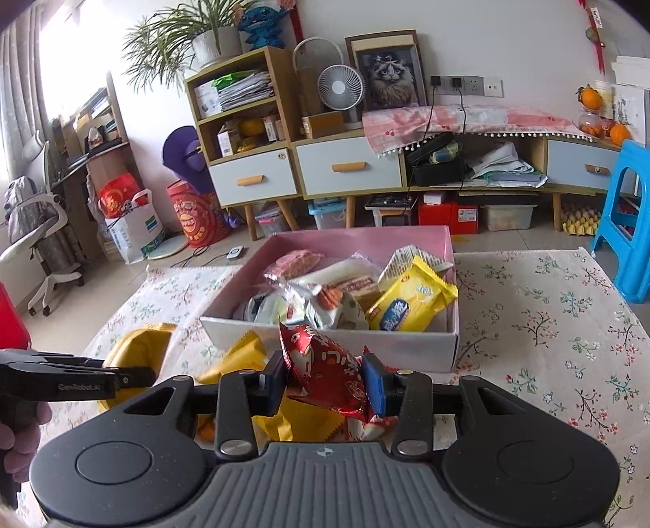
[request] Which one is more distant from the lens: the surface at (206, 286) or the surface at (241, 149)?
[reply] The surface at (241, 149)
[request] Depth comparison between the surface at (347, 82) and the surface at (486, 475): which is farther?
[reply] The surface at (347, 82)
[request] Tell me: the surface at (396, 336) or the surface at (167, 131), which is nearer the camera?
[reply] The surface at (396, 336)
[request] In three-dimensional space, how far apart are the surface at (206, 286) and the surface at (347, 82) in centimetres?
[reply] 91.1 cm
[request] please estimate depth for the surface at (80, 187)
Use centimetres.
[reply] 144.4 cm
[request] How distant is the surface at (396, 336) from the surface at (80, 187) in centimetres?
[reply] 221.7 cm
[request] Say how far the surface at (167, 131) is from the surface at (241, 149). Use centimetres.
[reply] 63.2 cm
